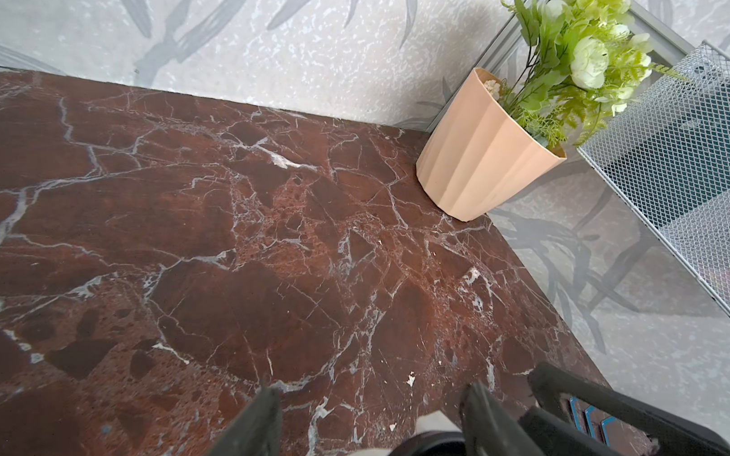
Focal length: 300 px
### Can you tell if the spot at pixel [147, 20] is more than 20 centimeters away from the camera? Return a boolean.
true

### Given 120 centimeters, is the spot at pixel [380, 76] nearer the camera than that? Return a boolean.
true

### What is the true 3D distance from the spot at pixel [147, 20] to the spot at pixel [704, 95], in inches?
27.7

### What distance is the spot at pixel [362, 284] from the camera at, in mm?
359

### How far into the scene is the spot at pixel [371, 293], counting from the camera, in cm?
35.8

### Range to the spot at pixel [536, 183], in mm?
646

